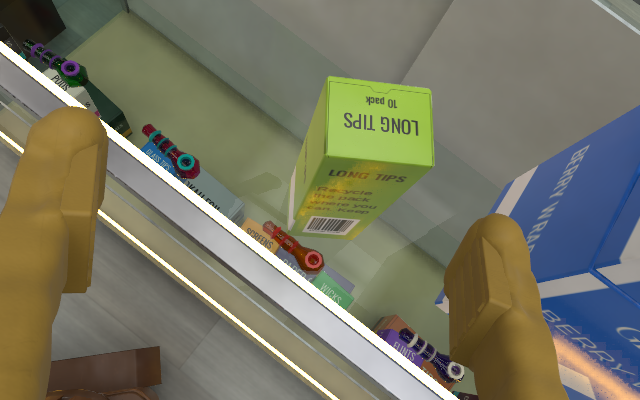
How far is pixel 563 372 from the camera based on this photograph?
29.5 cm

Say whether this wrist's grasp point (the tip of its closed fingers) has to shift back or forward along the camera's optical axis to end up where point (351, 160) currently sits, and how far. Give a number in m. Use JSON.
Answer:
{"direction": "forward", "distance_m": 0.066}

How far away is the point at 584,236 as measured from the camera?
21.4 centimetres

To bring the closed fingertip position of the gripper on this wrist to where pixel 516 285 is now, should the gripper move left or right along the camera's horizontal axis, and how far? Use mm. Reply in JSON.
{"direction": "right", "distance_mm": 55}

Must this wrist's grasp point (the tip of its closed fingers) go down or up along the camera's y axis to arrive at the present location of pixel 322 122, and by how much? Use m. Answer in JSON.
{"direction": "up", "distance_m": 0.036}

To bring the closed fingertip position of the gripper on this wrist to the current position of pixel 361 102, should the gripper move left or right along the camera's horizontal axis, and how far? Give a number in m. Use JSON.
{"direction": "right", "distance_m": 0.026}

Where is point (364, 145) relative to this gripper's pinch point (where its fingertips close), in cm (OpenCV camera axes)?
(2.7, -2.5, 6.8)

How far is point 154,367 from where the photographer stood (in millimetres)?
1118

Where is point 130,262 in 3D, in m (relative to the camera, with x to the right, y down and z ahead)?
(-0.510, 0.168, 1.269)

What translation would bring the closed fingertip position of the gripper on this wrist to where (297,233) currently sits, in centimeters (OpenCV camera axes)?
(-0.8, 2.2, 19.6)

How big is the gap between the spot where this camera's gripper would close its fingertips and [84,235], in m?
0.058

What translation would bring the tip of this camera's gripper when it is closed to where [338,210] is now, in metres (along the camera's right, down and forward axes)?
(0.018, 0.005, 0.139)

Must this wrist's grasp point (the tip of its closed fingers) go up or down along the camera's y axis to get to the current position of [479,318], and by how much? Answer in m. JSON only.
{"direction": "down", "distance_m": 0.026}

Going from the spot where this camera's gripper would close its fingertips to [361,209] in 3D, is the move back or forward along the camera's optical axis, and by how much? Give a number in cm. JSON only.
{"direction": "forward", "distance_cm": 13.5}

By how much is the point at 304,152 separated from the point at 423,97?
0.080 metres

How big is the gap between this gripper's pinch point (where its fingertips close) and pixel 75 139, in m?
0.058

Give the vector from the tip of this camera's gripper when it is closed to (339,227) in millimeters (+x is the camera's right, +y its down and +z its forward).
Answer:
(20, 17, 176)

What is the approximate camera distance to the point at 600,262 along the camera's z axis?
190 mm

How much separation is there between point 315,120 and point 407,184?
0.055 meters

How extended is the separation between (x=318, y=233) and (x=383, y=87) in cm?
14.1
